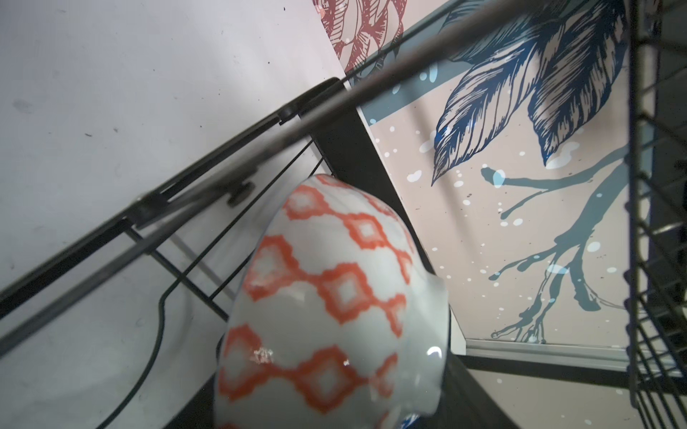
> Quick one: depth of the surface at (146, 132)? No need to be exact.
About 5in from the camera.
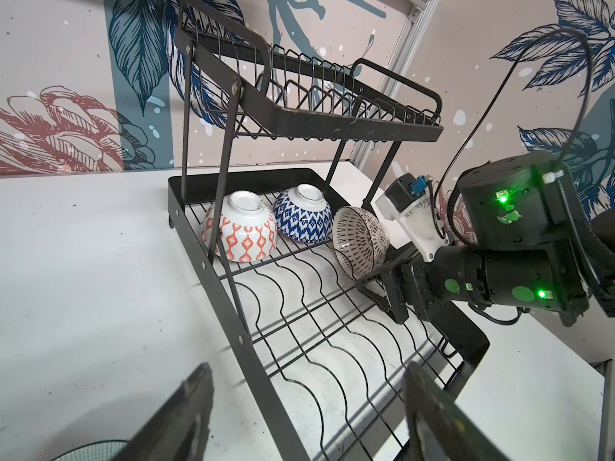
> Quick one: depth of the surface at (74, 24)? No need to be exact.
About 14in from the camera.
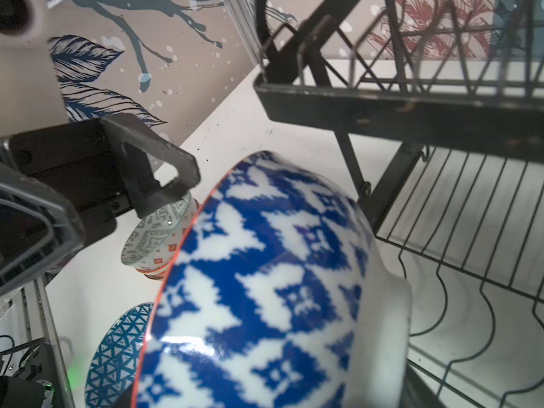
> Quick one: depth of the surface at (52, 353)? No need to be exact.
About 19in from the camera.
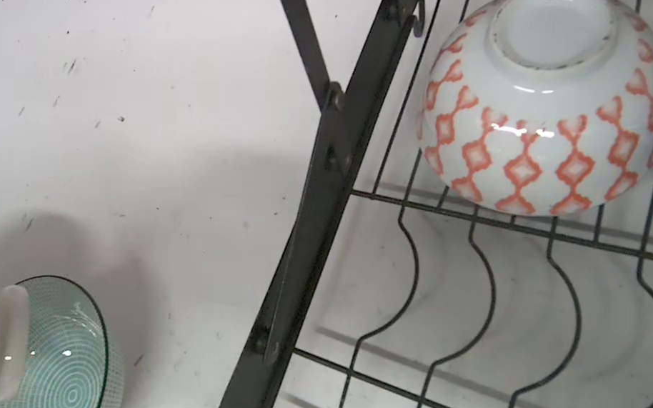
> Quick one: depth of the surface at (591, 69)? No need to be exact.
About 9in from the camera.
